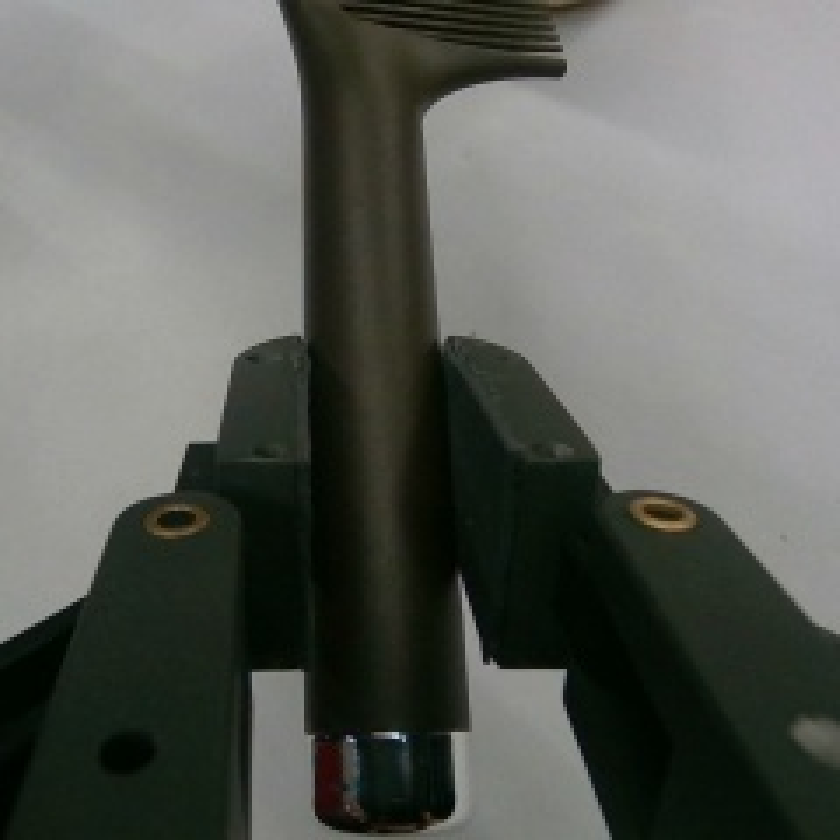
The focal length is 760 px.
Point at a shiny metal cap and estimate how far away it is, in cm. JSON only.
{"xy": [383, 782], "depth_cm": 7.8}
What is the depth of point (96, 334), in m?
0.227
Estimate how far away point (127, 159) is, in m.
0.263
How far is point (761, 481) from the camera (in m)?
0.165
